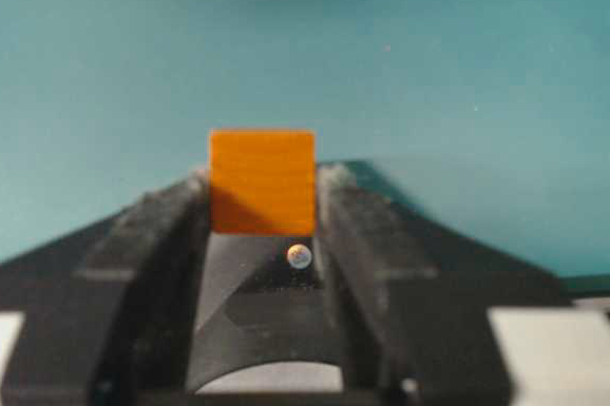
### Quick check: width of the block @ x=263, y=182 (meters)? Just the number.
0.023

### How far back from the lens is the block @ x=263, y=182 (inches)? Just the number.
6.0

